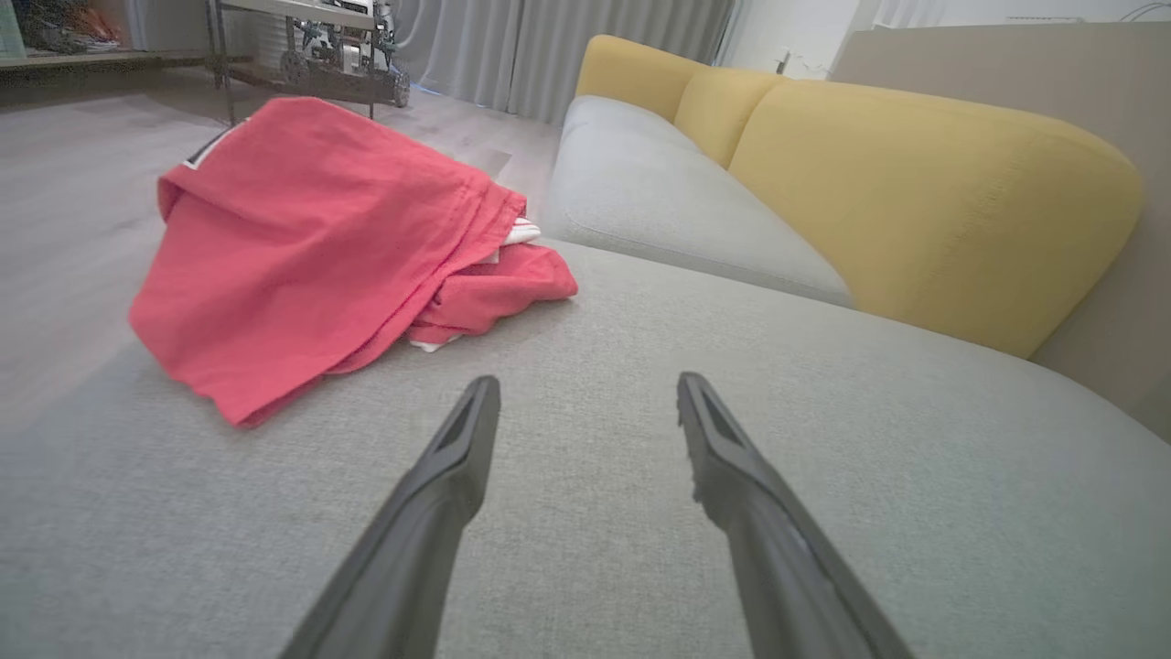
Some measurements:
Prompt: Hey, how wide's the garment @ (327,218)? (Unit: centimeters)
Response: Roughly 15.5 centimeters

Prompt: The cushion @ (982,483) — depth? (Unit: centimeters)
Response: Roughly 30.6 centimeters

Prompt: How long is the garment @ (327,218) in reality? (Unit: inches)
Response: Roughly 8.9 inches

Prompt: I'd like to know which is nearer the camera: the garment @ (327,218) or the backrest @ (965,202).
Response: The garment

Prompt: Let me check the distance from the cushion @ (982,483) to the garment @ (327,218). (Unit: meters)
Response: Roughly 0.468 meters

